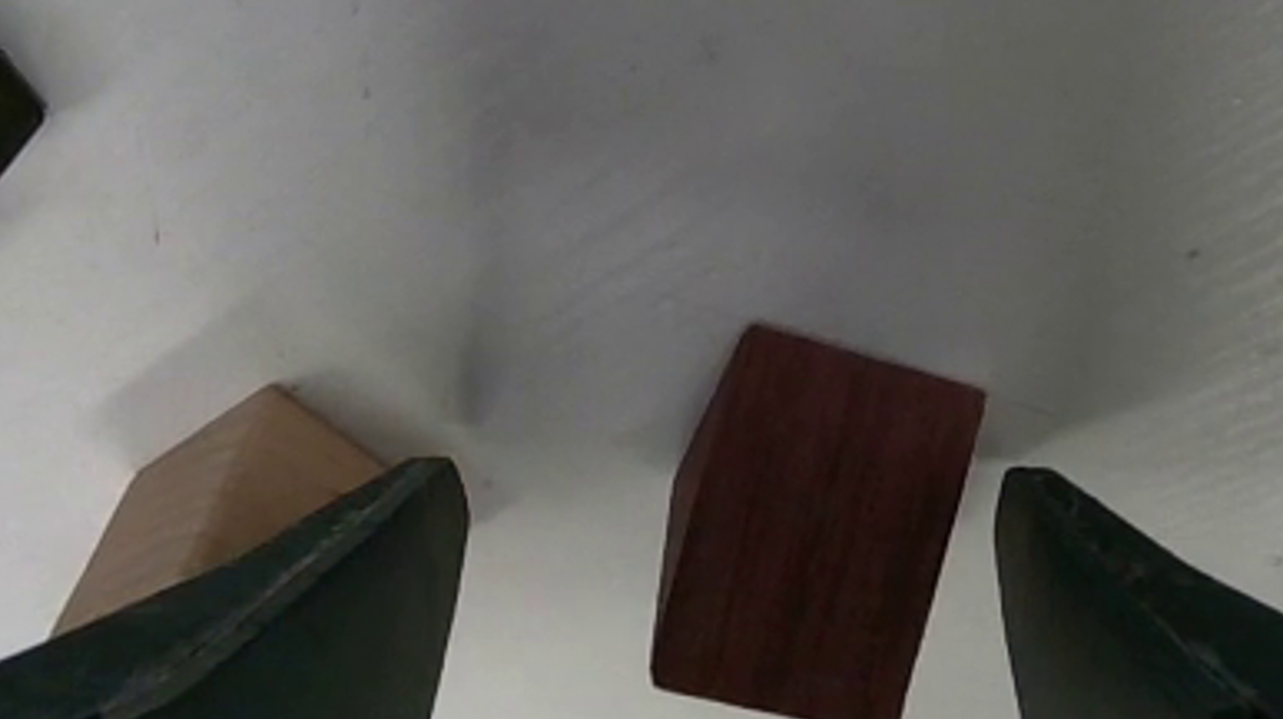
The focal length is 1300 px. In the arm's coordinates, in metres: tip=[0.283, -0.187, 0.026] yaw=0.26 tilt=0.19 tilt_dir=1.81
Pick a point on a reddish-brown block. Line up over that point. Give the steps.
Reddish-brown block: pixel (823, 475)
Going straight down, the gripper lands at: (728, 492)
Error right in the image ≈ 0.011 m
Error up in the image ≈ 0.005 m
Image right, in the arm's axes = (cos(yaw), sin(yaw)) = (cos(0.26), sin(0.26)) = (0.966, 0.257)
Image up, in the arm's axes = (-sin(yaw), cos(yaw)) = (-0.257, 0.966)
Move = error right · image right + error up · image up = 0.011 · (0.966, 0.257) + 0.005 · (-0.257, 0.966) = (0.009, 0.008) m
Target = tip + move = (0.283, -0.187) + (0.009, 0.008) = (0.292, -0.179) m
Length of the move = √(0.009² + 0.008²) = 0.012 m
Already lined up (within 0.02 m)? 0.012 < 0.02, so yes
